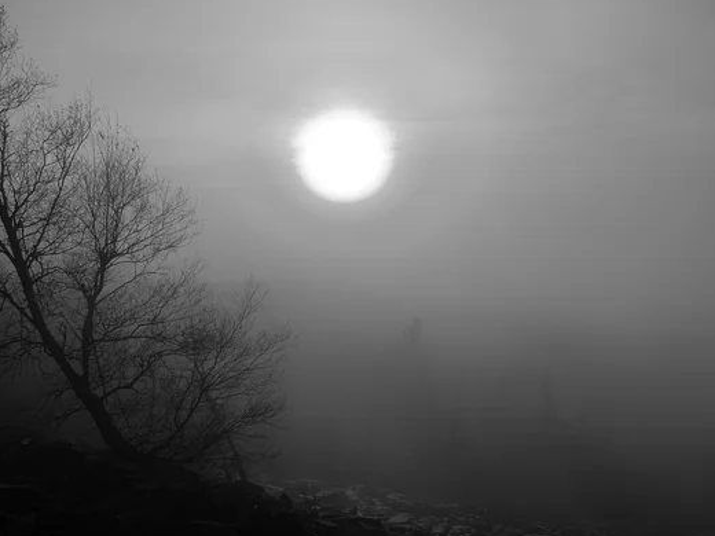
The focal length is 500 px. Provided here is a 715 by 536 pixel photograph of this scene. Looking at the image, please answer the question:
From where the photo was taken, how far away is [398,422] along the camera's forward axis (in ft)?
148

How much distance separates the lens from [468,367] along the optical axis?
2256 inches

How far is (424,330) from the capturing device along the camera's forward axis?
64.5 m

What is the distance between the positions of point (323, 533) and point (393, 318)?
5929 cm

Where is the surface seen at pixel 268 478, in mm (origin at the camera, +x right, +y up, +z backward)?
(-5871, -14031, -33062)

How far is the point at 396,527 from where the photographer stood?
1542 centimetres

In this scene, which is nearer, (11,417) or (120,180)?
(120,180)

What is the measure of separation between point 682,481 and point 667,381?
26.2m

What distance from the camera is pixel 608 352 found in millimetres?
69378

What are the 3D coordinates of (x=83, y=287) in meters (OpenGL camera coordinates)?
(-5.88, -0.44, -10.87)

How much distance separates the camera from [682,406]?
183 ft

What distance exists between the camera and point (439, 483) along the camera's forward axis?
1443 inches

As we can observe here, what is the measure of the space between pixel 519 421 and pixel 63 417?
141 ft

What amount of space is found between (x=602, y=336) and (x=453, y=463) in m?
48.4

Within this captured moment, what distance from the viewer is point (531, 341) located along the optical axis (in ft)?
218

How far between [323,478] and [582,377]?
1551 inches

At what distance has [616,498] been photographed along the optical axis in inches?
1410

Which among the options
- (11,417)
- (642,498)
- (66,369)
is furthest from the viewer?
(642,498)

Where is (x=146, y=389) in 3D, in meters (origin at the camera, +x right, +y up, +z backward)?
(-5.11, -2.96, -12.18)

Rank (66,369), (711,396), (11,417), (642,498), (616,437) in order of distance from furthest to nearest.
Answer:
1. (711,396)
2. (616,437)
3. (642,498)
4. (11,417)
5. (66,369)

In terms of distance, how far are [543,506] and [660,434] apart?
22.8 m

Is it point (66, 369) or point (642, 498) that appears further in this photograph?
point (642, 498)

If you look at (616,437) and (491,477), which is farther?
(616,437)
